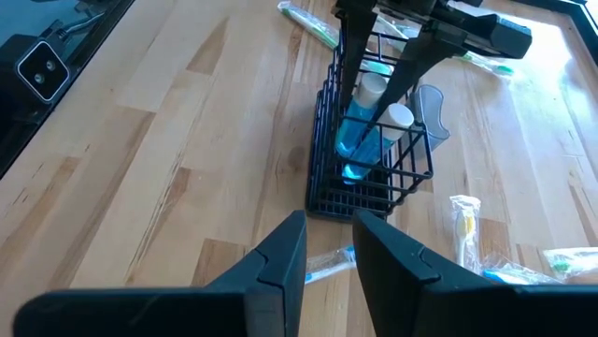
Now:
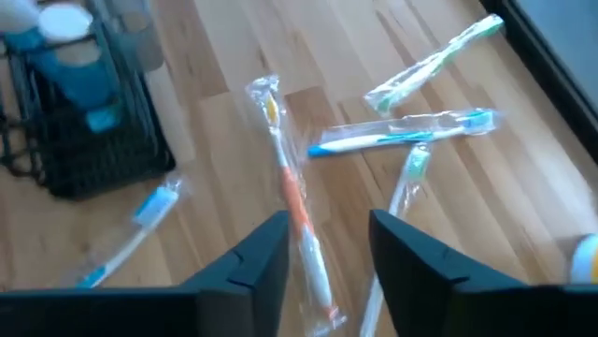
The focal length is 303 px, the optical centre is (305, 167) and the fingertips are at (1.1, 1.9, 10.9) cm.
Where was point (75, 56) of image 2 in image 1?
[387, 133]
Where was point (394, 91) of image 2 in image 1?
[575, 261]
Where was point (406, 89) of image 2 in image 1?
[589, 266]
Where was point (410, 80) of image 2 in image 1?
[594, 258]
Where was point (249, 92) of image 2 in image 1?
[452, 201]
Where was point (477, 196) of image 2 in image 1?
out of view
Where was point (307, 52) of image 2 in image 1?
[503, 192]
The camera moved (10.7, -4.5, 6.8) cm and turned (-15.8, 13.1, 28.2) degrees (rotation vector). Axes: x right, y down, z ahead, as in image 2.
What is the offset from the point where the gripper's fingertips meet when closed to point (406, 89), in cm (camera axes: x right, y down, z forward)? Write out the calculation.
Same point in image 1: (589, 266)
Lens distortion: small
With the camera's turn undone = (589, 266) rotated by (15.8, -13.1, -28.2) degrees = (476, 67)
Parallax in x = 476 − 406 = 70 px
Pixels from centre = 476 − 305 = 171 px
Depth = (focal length × move right − pixels from centre × move ahead) ÷ parallax = (303 × 10.7 − 171 × 6.8) ÷ 70 = (3242.1 − 1162.8) ÷ 70 = 2079.3 ÷ 70 = 29.7 cm
Right of the camera = (x − centre x) × depth ÷ focal length = (406 − 305) × 29.7 ÷ 303 = 9.9 cm
Down from the camera = (y − centre y) × depth ÷ focal length = (89 − 167) × 29.7 ÷ 303 = -7.6 cm
Offset = (right, down, depth) − fingertips = (9.9, -7.6, 29.7) − (1.1, 1.9, 10.9) = (8.8, -9.5, 18.8) cm
Between the fingers? no
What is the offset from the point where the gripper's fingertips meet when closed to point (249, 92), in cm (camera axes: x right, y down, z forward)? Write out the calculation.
Same point in image 1: (452, 201)
Lens distortion: small
With the camera's turn undone = (452, 201) rotated by (15.8, -13.1, -28.2) degrees = (358, 66)
Parallax in x = 358 − 249 = 109 px
Pixels from centre = 358 − 305 = 53 px
Depth = (focal length × move right − pixels from centre × move ahead) ÷ parallax = (303 × 10.7 − 53 × 6.8) ÷ 109 = (3242.1 − 360.4) ÷ 109 = 2881.7 ÷ 109 = 26.4 cm
Right of the camera = (x − centre x) × depth ÷ focal length = (249 − 305) × 26.4 ÷ 303 = -4.9 cm
Down from the camera = (y − centre y) × depth ÷ focal length = (92 − 167) × 26.4 ÷ 303 = -6.5 cm
Offset = (right, down, depth) − fingertips = (-4.9, -6.5, 26.4) − (1.1, 1.9, 10.9) = (-6.0, -8.4, 15.5) cm
Between the fingers? no
